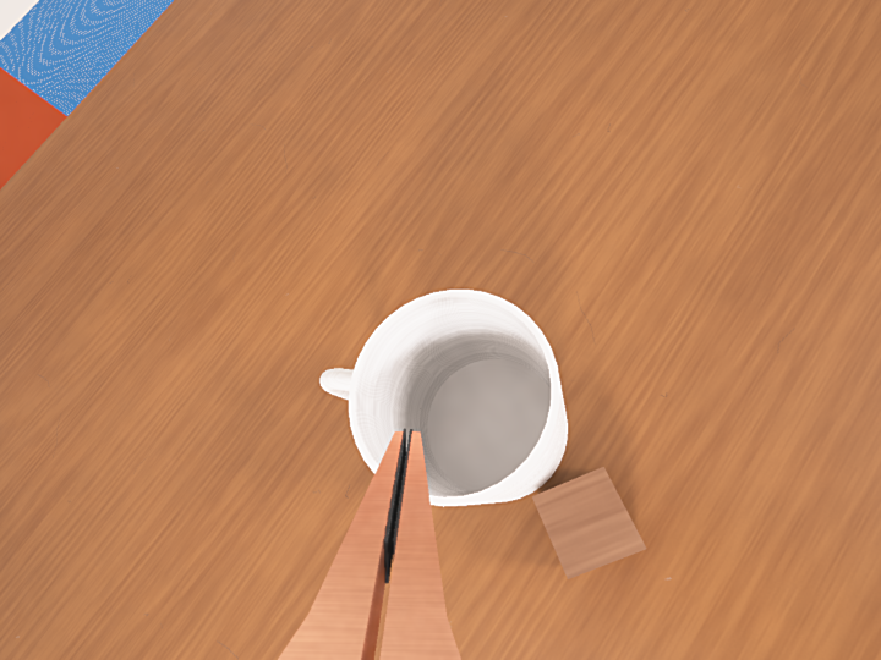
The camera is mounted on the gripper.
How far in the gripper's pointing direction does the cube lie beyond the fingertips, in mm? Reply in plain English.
That'd be 44 mm.
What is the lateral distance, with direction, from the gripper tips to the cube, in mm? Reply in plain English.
Roughly 75 mm to the right.
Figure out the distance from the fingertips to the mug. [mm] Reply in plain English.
Approximately 133 mm.
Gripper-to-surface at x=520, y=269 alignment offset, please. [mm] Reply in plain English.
Slide 61 mm to the right and 25 mm up.
